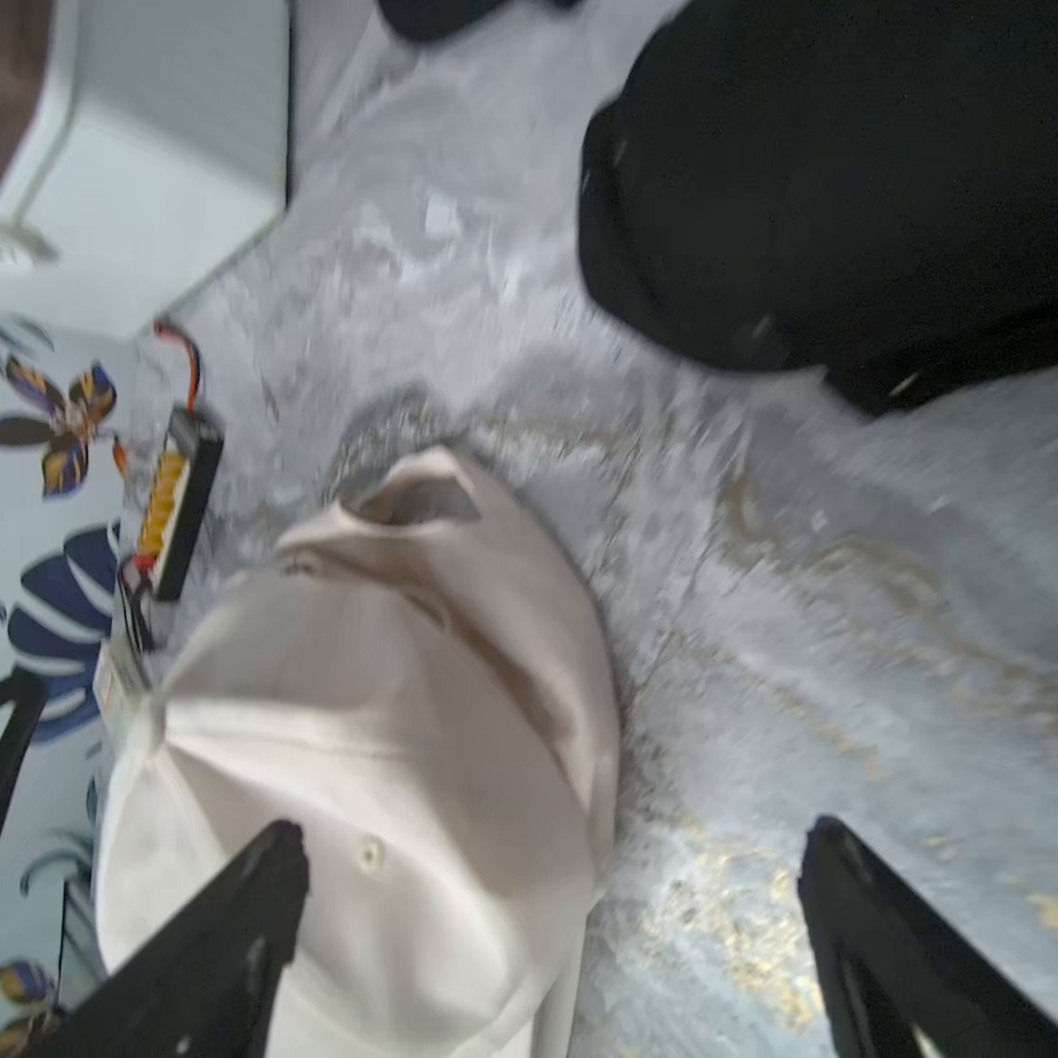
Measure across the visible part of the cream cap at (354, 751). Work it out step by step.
True size ≈ 16.4 cm
Endpoints: (124, 734), (619, 772)
Size in pixels = √((619 - 124)² + (772 - 734)²) = 496 px
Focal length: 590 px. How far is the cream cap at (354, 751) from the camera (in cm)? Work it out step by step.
Distance = focal length × true size / size in pixels = 590 × 16.4 / 496 = 19.5 cm
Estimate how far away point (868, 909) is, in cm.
7.7
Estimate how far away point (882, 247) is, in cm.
12.7
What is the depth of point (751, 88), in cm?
14.5
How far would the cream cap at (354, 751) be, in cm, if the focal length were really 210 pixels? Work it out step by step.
Distance = focal length × true size / size in pixels = 210 × 16.4 / 496 = 6.9 cm
